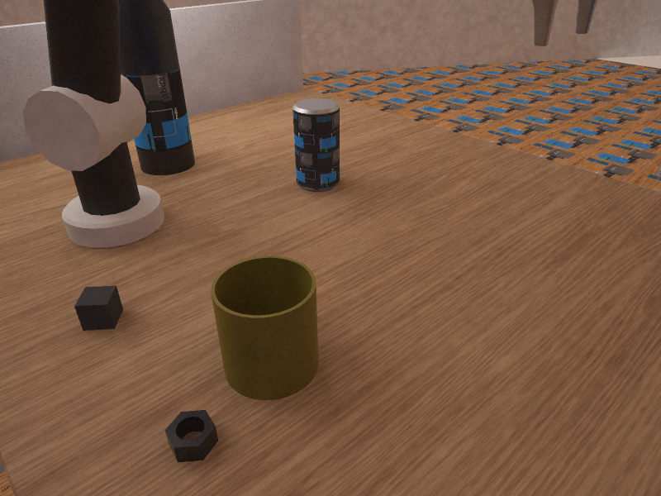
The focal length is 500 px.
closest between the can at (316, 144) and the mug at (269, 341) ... The mug.
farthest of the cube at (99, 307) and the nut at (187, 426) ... The cube.
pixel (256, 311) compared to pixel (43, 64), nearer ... Pixel (256, 311).
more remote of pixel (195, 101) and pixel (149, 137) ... Pixel (195, 101).
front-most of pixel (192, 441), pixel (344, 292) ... Pixel (192, 441).
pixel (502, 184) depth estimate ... 76.3cm.
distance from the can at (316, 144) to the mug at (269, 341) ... 38.9cm.
